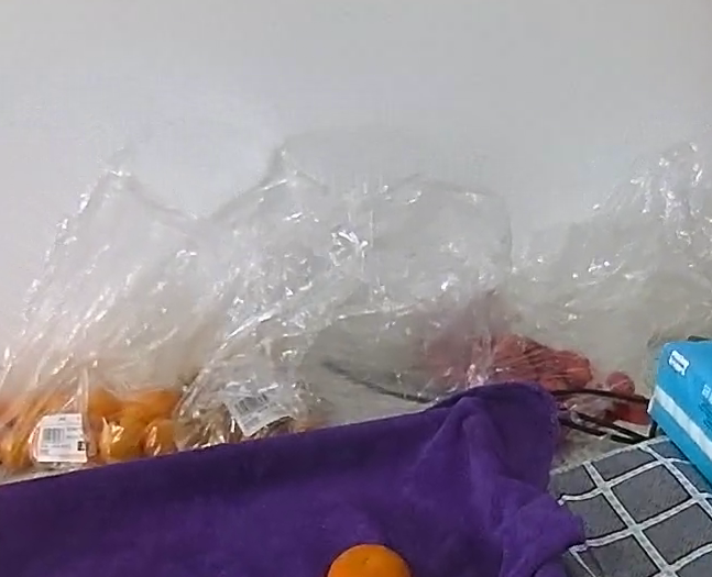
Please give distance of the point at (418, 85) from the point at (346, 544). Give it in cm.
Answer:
36.8 cm.
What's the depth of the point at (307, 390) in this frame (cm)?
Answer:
44.4 cm.
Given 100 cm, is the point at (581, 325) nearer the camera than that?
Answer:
Yep.
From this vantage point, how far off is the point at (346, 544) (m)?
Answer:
0.340 m.
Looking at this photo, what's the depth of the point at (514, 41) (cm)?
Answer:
53.6 cm.
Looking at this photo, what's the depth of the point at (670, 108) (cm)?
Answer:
55.9 cm.
